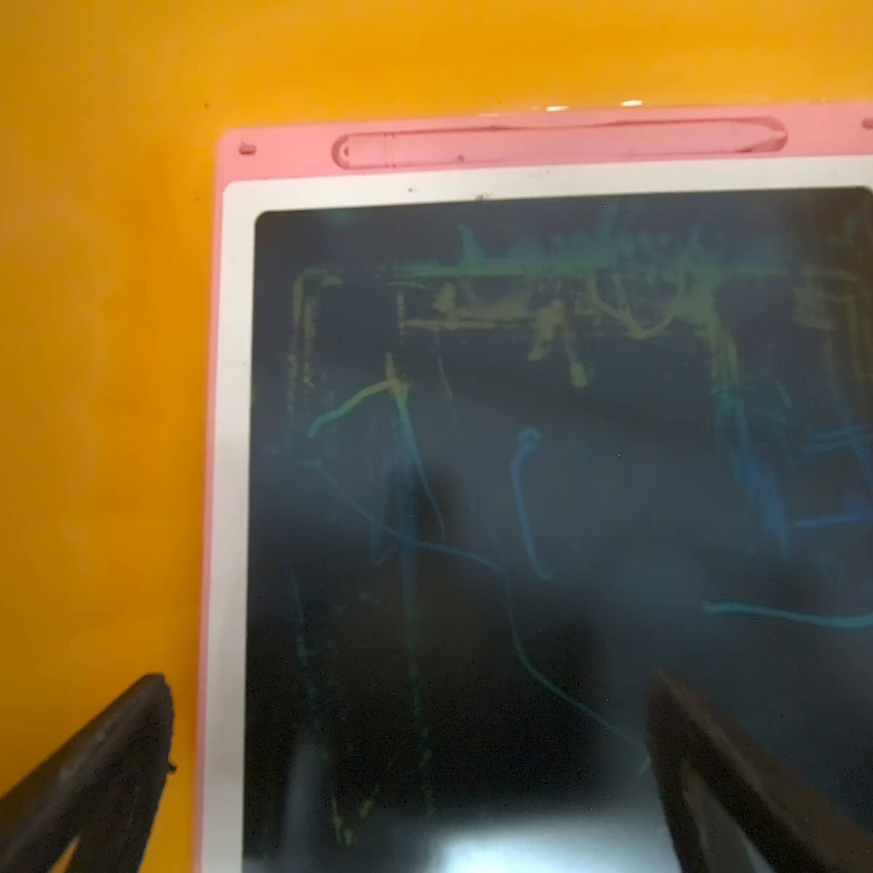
The lateral and vertical move bringing the gripper in line with the pink stylus at pixel (559, 141) is 4 cm right and 9 cm up.
Moving straight along its axis, the tool tip reaches the level of the pink stylus at pixel (559, 141) after 9 cm.
